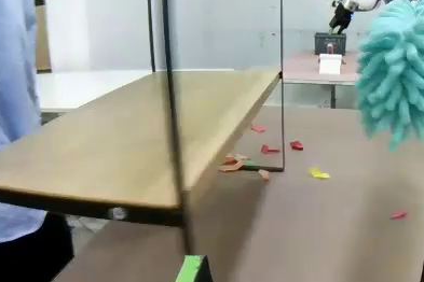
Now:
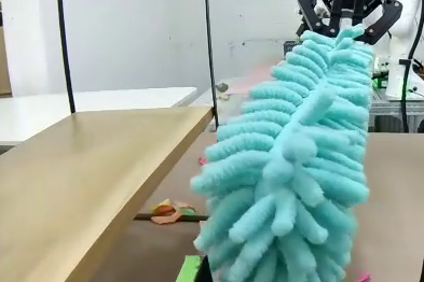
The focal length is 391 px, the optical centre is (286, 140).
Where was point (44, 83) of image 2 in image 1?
[86, 60]
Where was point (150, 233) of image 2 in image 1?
[217, 177]
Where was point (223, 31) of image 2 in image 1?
[255, 21]
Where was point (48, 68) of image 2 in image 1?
[88, 47]
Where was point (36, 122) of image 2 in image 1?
[83, 93]
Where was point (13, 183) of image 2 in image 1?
[126, 112]
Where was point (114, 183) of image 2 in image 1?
[222, 110]
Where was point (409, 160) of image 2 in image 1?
out of view
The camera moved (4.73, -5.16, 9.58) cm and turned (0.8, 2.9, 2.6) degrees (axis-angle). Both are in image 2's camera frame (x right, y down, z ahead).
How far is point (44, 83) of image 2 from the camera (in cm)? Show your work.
Same point in image 1: (86, 60)
Lens distortion: too large to triangulate
Depth ≈ 169.9 cm
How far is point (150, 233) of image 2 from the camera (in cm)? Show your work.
Same point in image 1: (217, 177)
Lens distortion: too large to triangulate
Depth ≈ 49.3 cm
